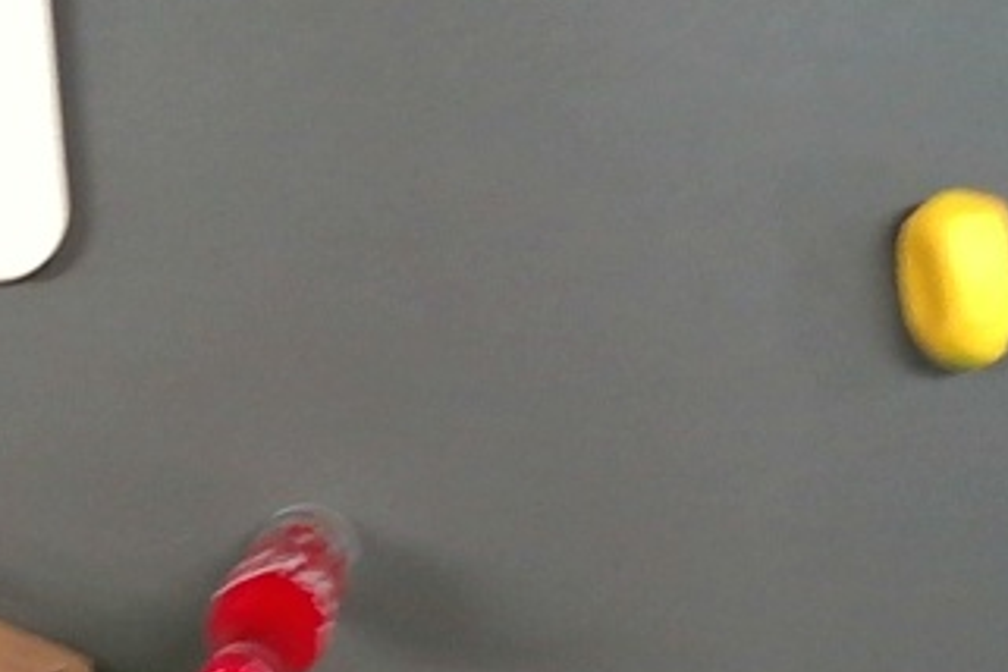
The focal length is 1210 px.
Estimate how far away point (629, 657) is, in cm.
63.6
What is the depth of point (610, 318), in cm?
59.4
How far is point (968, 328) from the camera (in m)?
0.545
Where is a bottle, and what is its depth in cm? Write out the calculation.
Position in the image: (271, 620)
Opposite edges: (219, 593), (325, 647)
Span in the image = sqrt((325 - 219)^2 + (647 - 593)^2) = 119 px
Physical span: about 5.1 cm
Depth = focal length * physical span / span in the image = 1210 * 5.1 / 119 = 51.9 cm
